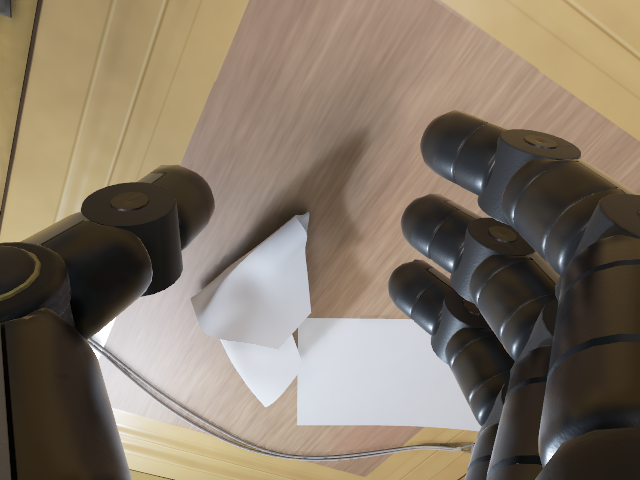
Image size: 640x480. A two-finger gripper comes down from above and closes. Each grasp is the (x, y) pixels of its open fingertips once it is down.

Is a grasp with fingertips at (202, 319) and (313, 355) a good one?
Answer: Yes

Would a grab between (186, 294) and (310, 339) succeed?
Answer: Yes

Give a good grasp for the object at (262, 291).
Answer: [[213, 263], [320, 332]]

